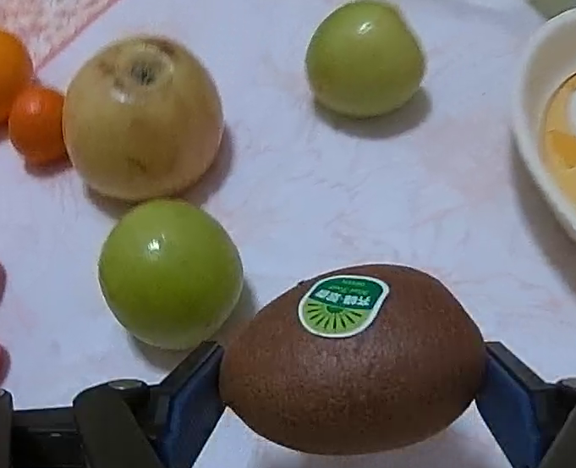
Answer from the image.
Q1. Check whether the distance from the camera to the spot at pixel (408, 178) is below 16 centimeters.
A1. No.

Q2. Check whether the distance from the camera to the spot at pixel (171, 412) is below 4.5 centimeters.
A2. No.

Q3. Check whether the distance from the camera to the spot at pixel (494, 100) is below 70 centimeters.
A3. Yes.

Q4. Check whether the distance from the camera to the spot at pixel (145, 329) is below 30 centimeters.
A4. Yes.

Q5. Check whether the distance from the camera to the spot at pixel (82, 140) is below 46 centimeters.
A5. Yes.

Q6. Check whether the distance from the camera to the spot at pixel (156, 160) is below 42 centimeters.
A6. Yes.

